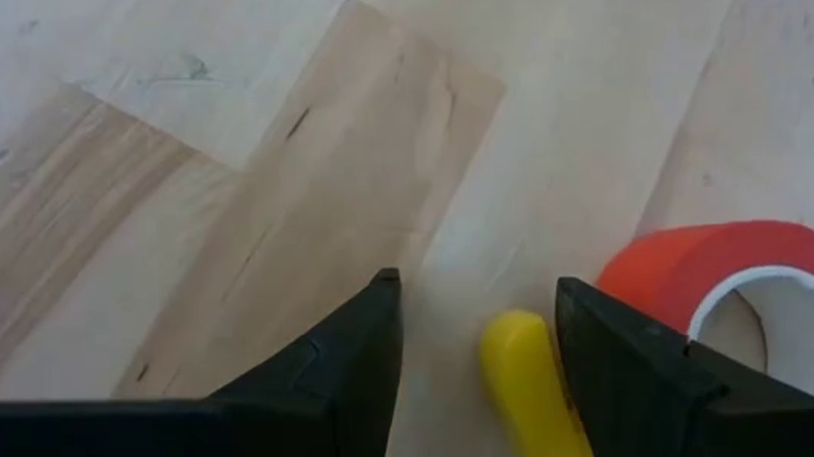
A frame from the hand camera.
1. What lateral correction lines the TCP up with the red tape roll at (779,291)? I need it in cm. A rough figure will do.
right 8
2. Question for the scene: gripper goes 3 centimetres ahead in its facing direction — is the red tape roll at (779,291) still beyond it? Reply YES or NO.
NO
